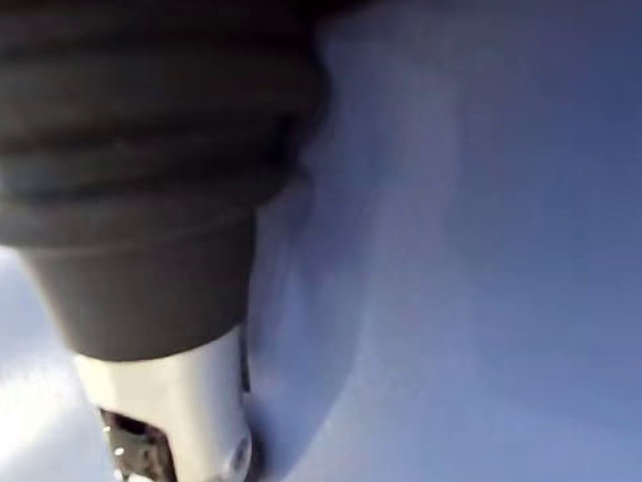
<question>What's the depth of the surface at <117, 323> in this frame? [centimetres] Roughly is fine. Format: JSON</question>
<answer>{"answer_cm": 7}</answer>
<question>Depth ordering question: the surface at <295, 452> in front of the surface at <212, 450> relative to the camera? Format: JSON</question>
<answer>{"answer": false}</answer>
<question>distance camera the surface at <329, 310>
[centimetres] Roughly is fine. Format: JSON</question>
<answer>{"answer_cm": 10}</answer>
